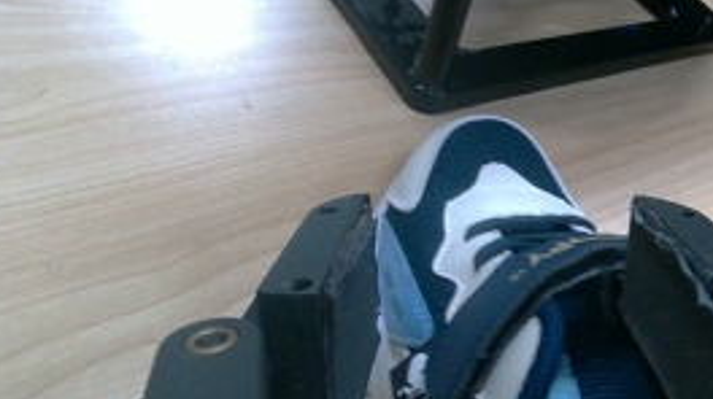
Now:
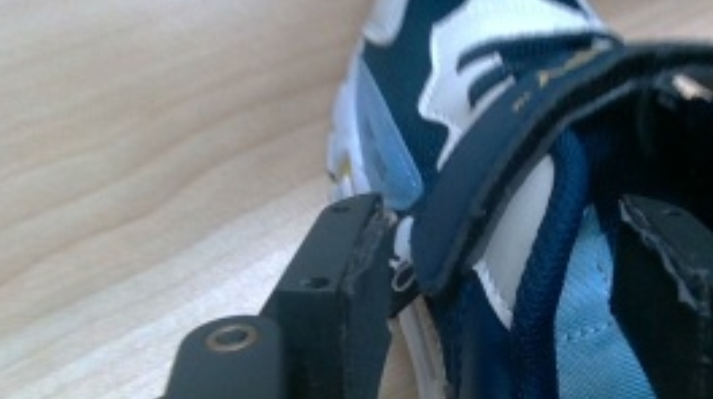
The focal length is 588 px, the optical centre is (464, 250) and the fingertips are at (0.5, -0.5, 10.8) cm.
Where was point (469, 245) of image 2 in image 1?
[473, 379]
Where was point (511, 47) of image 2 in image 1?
[508, 224]
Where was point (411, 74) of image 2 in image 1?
[428, 237]
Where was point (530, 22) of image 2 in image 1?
[523, 206]
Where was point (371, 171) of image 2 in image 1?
[389, 312]
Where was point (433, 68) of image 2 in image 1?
[445, 234]
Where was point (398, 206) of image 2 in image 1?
[411, 343]
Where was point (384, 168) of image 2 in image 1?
[401, 311]
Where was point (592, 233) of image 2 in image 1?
[566, 376]
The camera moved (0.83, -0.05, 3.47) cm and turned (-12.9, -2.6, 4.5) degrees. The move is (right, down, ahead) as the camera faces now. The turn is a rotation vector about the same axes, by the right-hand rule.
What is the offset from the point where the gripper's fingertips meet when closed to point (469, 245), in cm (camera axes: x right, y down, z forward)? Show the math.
In image 1: (473, 379)
Lens distortion: small
Corrected for the turn = (473, 379) rotated by (12.9, 2.6, -4.5) degrees = (504, 243)
Parallax in x = 504 - 469 = 35 px
Pixels from centre = 504 - 464 = 40 px
Depth = (focal length * move right - pixels from centre * move ahead) / parallax = (588 * 0.83 - 40 * 3.47) / 35 = (488.04 - 138.8) / 35 = 349.24 / 35 = 10.0 cm
Right of the camera = (x - centre x) * depth / focal length = (469 - 464) * 10.0 / 588 = 0.1 cm
Down from the camera = (y - centre y) * depth / focal length = (245 - 250) * 10.0 / 588 = -0.1 cm
From the fingertips = (right, down, depth) - fingertips = (0.1, -0.1, 10.0) - (0.5, -0.5, 10.8) = (-0.4, 0.4, -0.8) cm
Between the fingers? yes
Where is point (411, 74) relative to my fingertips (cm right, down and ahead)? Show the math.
In image 1: (428, 237)
Lens distortion: small
Corrected for the turn = (428, 237) rotated by (12.9, 2.6, -4.5) degrees = (448, 104)
Parallax in x = 448 - 411 = 37 px
Pixels from centre = 448 - 464 = -16 px
Depth = (focal length * move right - pixels from centre * move ahead) / parallax = (588 * 0.83 - (-16) * 3.47) / 37 = (488.04 - (-55.52)) / 37 = 543.56 / 37 = 14.7 cm
Right of the camera = (x - centre x) * depth / focal length = (411 - 464) * 14.7 / 588 = -1.3 cm
Down from the camera = (y - centre y) * depth / focal length = (74 - 250) * 14.7 / 588 = -4.4 cm
From the fingertips = (right, down, depth) - fingertips = (-1.3, -4.4, 14.7) - (0.5, -0.5, 10.8) = (-1.8, -3.9, 3.9) cm
Between the fingers? no
